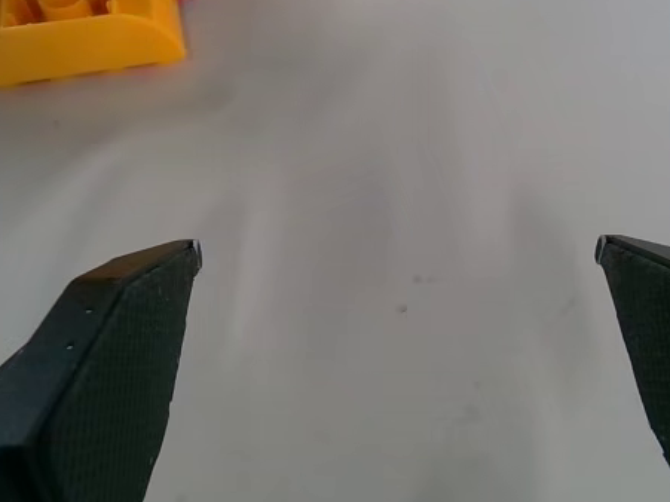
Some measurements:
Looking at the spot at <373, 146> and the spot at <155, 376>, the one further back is the spot at <373, 146>.
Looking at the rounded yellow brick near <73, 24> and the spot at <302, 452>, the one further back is the rounded yellow brick near <73, 24>.
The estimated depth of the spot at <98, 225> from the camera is 15.3 centimetres.
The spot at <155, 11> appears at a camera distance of 16.1 centimetres.
